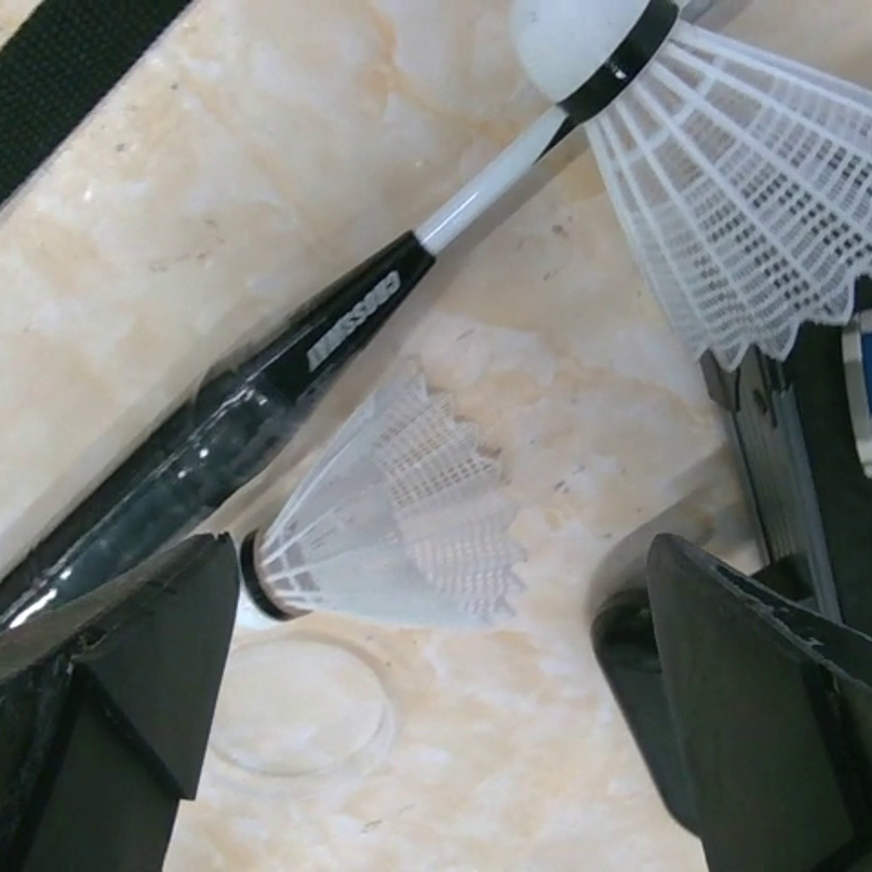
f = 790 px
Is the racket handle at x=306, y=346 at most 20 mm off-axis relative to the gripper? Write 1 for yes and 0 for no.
0
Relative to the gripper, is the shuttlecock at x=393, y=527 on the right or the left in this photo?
left
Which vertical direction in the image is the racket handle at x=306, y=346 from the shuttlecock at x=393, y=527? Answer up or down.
up
